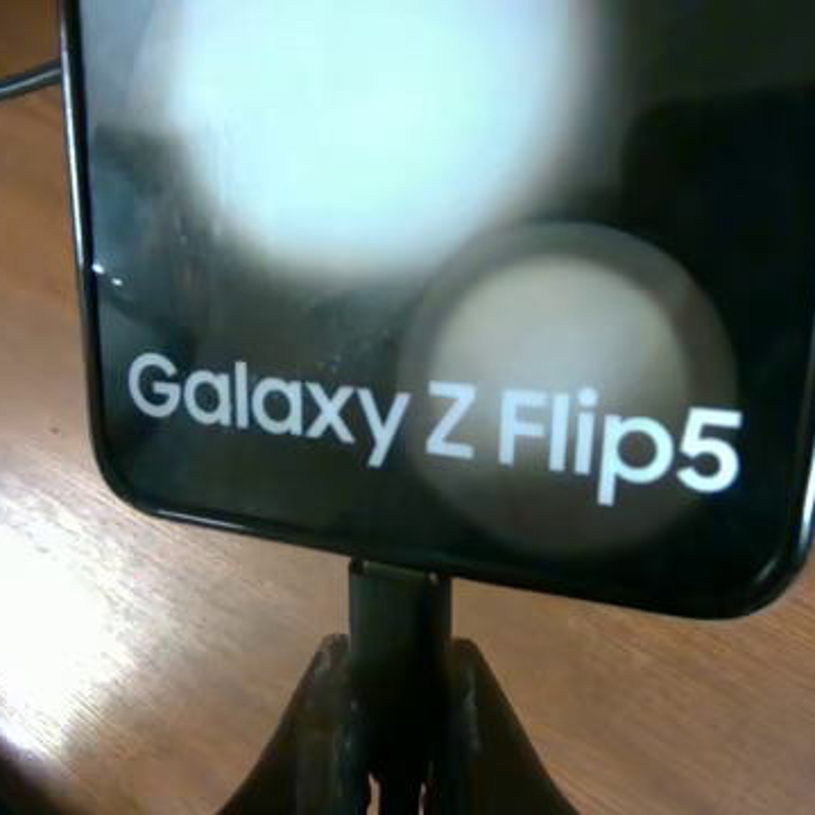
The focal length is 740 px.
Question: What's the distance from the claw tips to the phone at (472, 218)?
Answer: approx. 6.2cm

